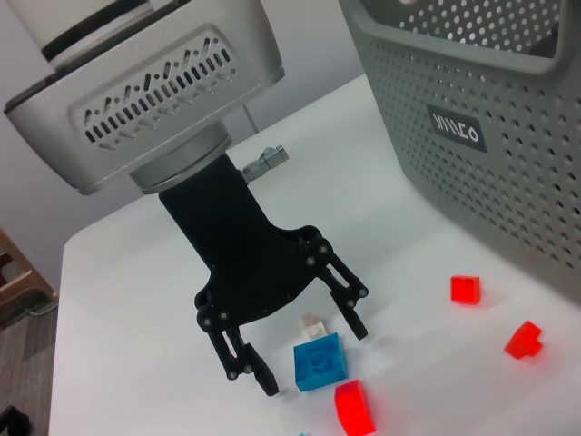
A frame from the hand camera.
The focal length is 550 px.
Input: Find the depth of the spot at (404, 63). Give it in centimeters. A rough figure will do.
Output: 34 cm
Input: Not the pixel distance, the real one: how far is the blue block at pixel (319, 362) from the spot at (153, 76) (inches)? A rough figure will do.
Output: 8 in
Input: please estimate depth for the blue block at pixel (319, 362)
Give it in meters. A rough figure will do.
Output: 0.35 m
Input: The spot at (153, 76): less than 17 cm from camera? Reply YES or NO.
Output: NO
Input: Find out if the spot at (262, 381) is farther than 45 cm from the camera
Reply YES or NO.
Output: NO
